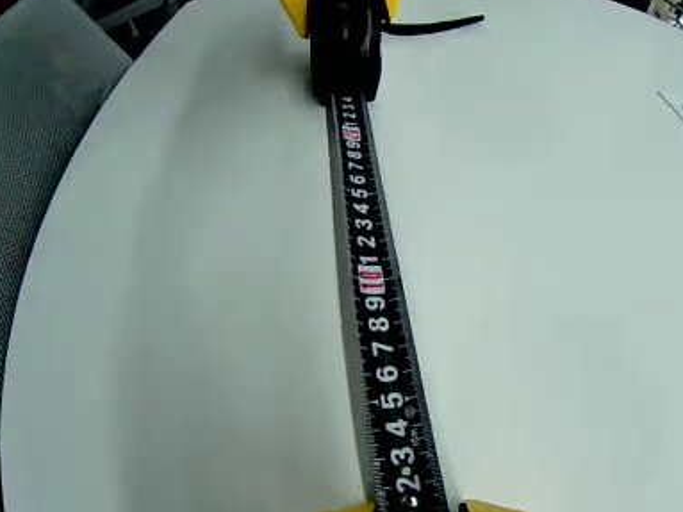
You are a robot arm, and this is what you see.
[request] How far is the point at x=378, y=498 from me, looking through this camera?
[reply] 10.2 cm
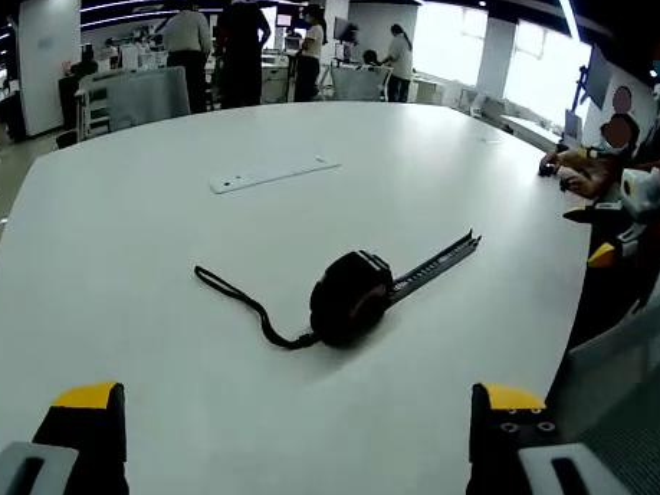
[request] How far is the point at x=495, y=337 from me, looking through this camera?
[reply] 33.3 cm
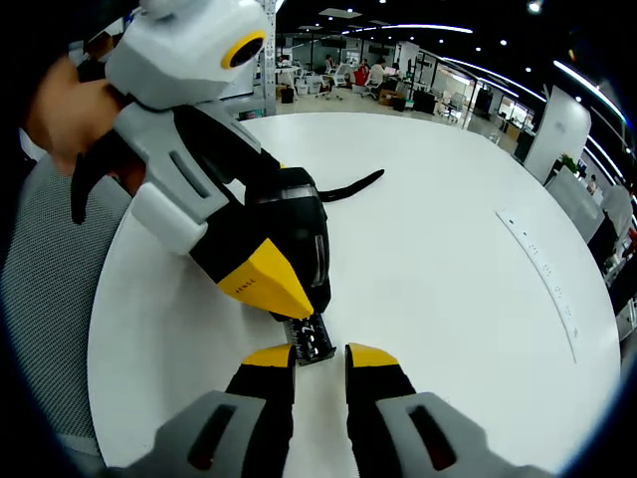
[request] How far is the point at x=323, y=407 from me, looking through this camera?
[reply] 10.6 cm
